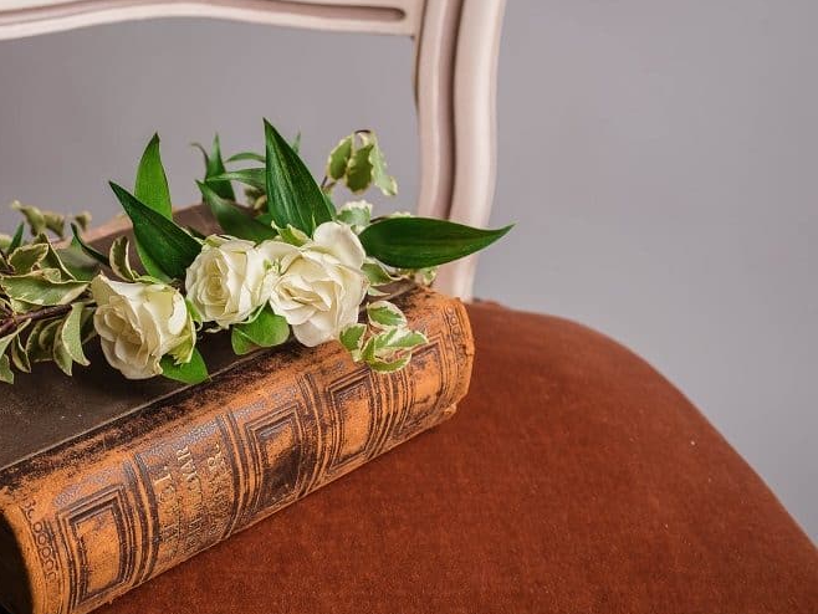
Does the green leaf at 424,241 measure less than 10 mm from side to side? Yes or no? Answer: no
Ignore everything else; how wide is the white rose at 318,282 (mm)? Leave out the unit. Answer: 52
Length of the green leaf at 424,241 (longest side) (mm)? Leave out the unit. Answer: 63
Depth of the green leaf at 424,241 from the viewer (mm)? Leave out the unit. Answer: 771
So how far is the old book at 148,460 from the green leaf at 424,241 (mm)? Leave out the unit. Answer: 156
